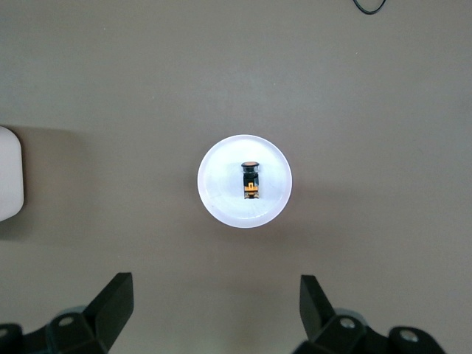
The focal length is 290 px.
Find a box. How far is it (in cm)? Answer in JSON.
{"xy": [9, 183], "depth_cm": 56.3}
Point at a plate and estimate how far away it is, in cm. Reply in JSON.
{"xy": [221, 196], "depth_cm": 58.4}
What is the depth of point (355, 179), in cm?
56.0
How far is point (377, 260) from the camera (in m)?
0.580
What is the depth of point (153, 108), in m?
0.571
